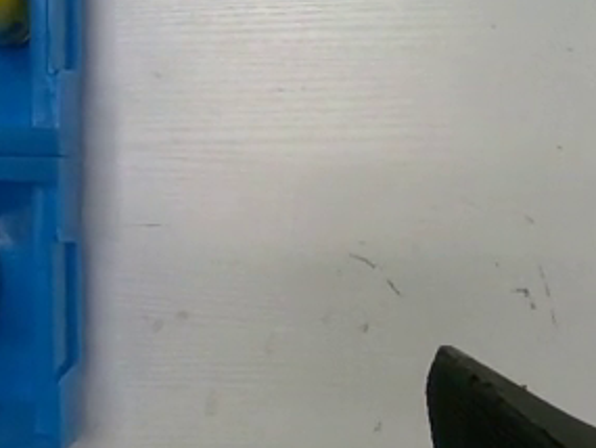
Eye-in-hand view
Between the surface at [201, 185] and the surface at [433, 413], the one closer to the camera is the surface at [433, 413].
